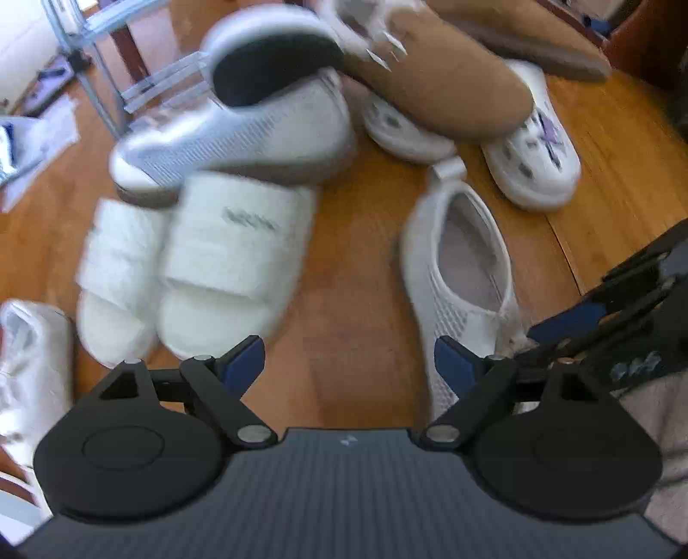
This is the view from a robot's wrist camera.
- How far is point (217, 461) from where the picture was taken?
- Looks like 5.1 cm.
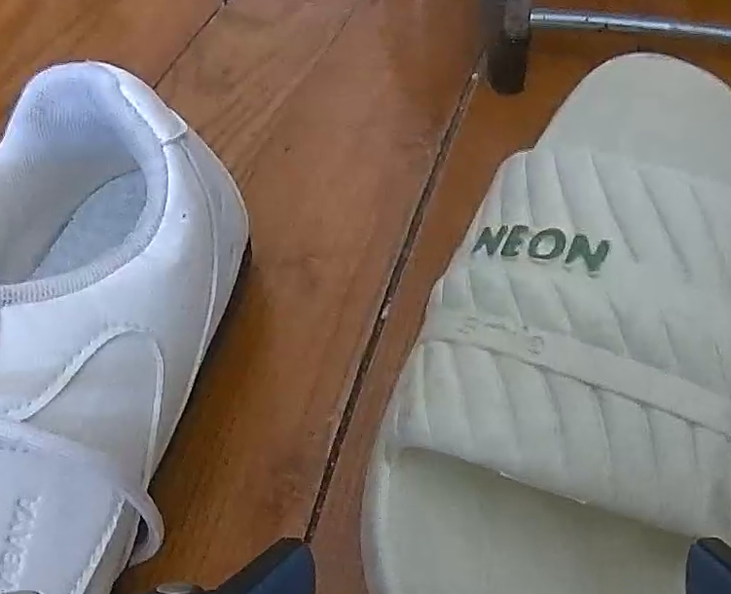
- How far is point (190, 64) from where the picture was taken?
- Looks like 32.9 cm.
